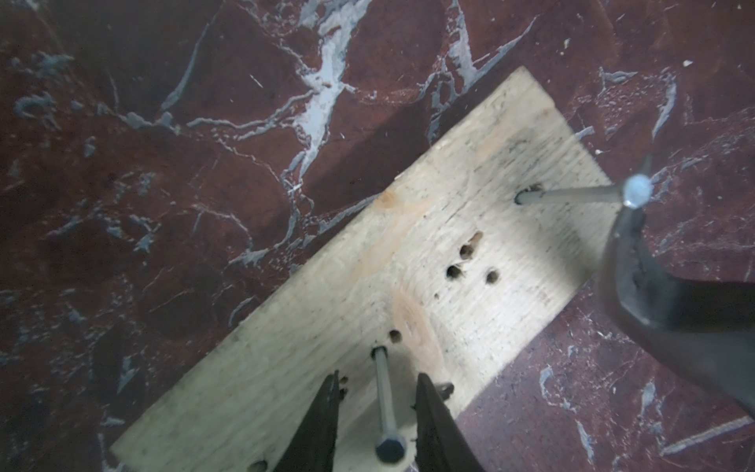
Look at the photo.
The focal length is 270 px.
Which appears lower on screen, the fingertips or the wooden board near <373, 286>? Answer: The fingertips
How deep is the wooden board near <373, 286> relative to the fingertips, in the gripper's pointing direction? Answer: 18 millimeters
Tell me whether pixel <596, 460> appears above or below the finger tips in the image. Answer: Below
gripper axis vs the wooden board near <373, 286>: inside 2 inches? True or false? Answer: True
